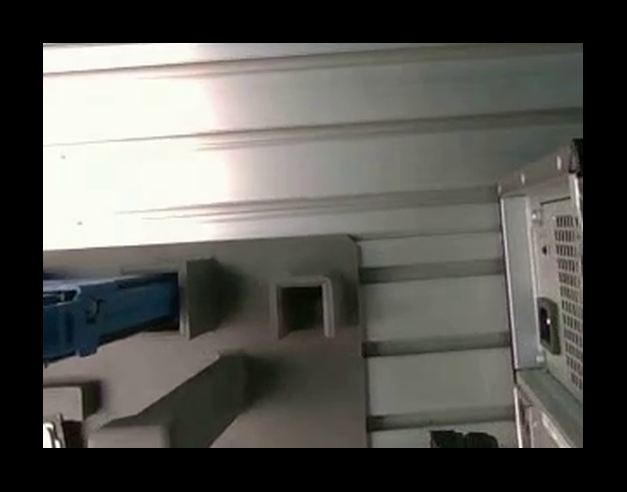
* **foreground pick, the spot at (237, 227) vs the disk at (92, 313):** disk at (92, 313)
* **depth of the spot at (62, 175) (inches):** 16
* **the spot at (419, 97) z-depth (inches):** 15
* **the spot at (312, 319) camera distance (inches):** 14
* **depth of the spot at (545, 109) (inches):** 14
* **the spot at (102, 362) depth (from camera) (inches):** 15
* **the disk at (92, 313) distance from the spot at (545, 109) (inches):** 10
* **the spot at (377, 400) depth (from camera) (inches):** 15
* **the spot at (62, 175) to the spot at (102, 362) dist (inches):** 4
